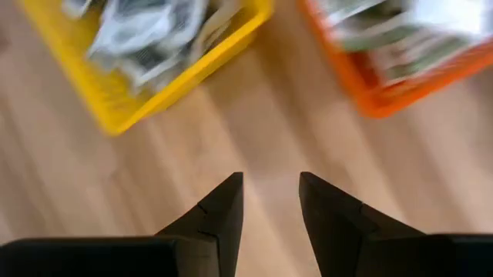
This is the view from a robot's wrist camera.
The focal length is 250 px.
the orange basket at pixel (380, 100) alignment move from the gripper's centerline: 6 cm right, 3 cm up.
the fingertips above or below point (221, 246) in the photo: Above.
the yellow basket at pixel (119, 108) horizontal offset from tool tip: 9 cm left.
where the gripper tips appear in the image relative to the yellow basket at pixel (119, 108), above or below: Below.
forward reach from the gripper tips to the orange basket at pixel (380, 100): 3 cm.
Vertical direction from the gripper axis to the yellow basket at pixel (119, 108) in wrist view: Up.
